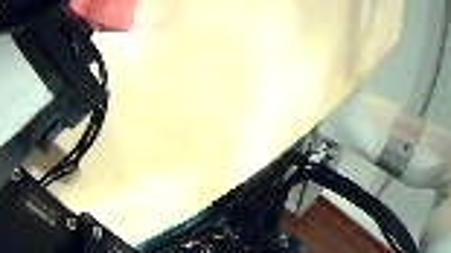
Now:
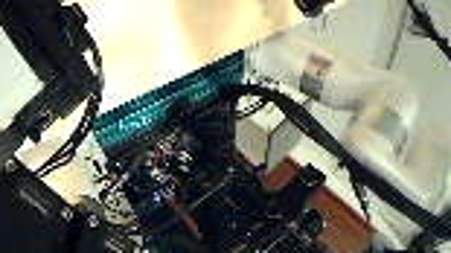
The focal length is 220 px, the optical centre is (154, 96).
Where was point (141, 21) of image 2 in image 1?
[201, 120]
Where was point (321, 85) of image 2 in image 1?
[406, 162]
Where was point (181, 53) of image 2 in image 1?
[253, 151]
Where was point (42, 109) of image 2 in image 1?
on the gripper
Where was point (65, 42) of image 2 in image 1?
on the gripper
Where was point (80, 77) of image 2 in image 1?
on the gripper
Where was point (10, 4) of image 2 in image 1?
on the gripper
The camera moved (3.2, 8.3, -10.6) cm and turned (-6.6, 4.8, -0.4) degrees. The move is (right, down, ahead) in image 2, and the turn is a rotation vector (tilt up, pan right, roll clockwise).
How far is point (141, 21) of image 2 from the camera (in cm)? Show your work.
Match in image 1: (201, 120)
Lens distortion: small
Without the rotation = (201, 120) rotated by (6.6, -4.8, 0.4) degrees = (182, 95)
Disparity in y = 95 − 21 = 74 px
Pixels from centre = 95 − 96 = -1 px
Depth = (focal length × move down − pixels from centre × move ahead) ÷ disparity = (220 × 8.3 − (-1) × (-10.6)) ÷ 74 = (1826 − 10.6) ÷ 74 = 1815.4 ÷ 74 = 24.5 cm
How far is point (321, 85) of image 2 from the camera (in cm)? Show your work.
Match in image 1: (406, 162)
Lens distortion: too large to triangulate
Depth ≈ 30.6 cm
